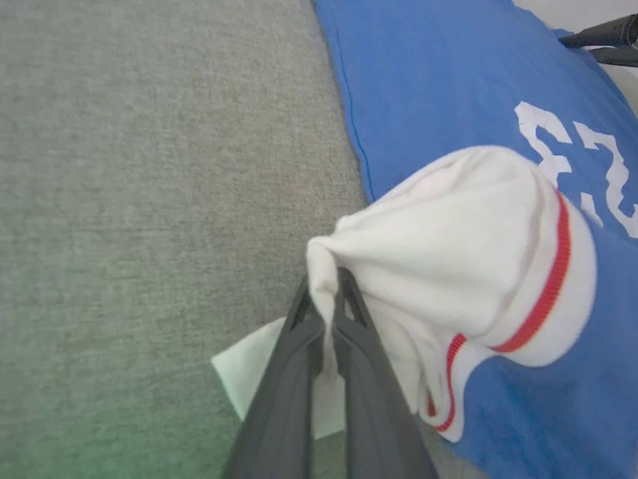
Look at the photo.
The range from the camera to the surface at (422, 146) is 14.1 centimetres.
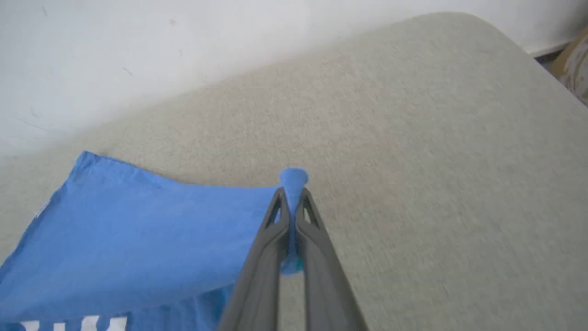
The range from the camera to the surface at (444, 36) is 29.2 centimetres.
